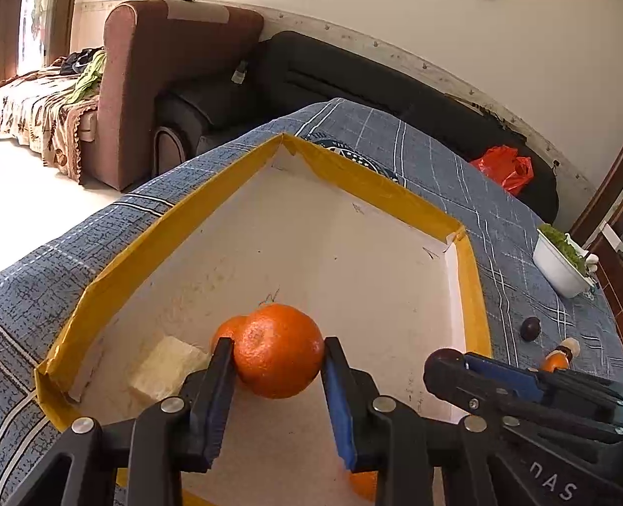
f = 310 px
Find the distance between the orange near column 279, row 357 and the camera. Reply in plain English.
About 9.9 centimeters from the camera.
Which sits in front relative to the camera, the spot at column 98, row 224 or the spot at column 89, row 181? Reply in plain English.
Pretty sure it's the spot at column 98, row 224.
Check whether the spot at column 74, row 294 lies at a greater depth than the spot at column 361, row 130. (Y/N)
N
From the camera's point of view, is the spot at column 414, row 310 or the spot at column 122, row 390 farther away? Reply in plain English.
The farther one is the spot at column 414, row 310.
Are the camera and the spot at column 314, row 62 separated by more than 290 centimeters? (Y/N)
N
How far are the orange near column 279, row 357 and the spot at column 314, row 62 from each other? Reply in plain English.
approx 164.4 centimeters
